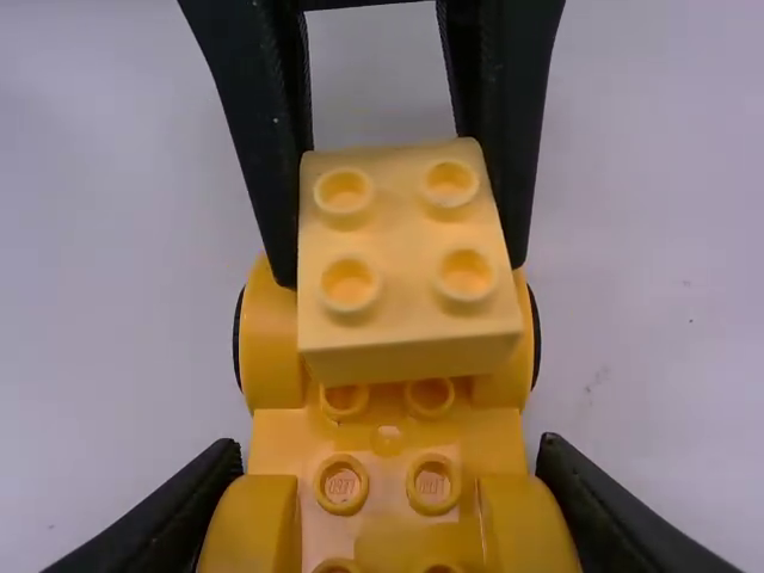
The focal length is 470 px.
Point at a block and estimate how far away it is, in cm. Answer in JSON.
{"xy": [407, 297], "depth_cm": 7.0}
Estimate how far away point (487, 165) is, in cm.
7.8
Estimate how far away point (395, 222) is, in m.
0.08
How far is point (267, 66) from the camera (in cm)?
6.9
